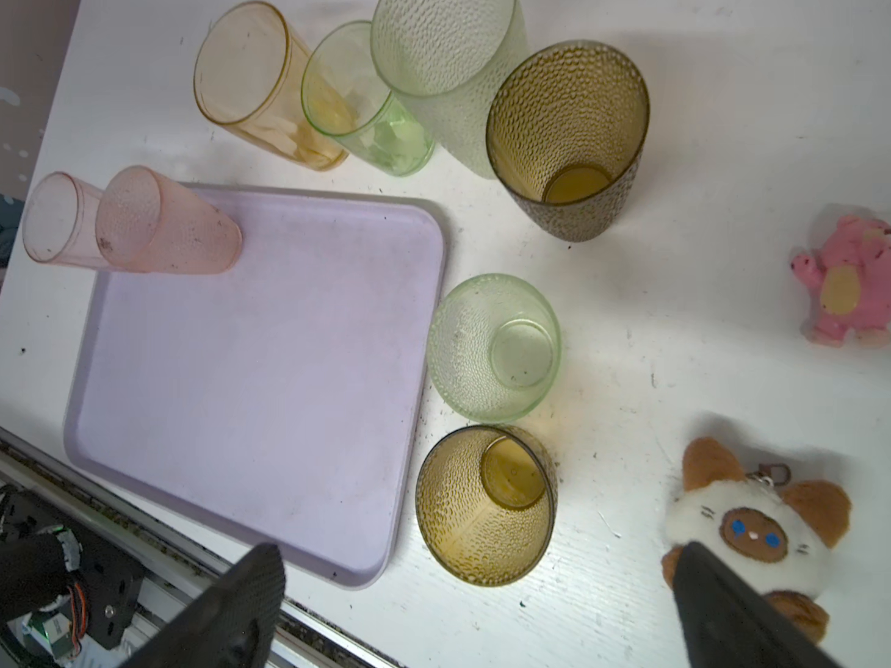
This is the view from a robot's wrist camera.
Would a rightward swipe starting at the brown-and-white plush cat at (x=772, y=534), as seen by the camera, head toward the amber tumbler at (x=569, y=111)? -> no
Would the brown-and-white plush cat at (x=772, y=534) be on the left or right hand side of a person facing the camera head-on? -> left
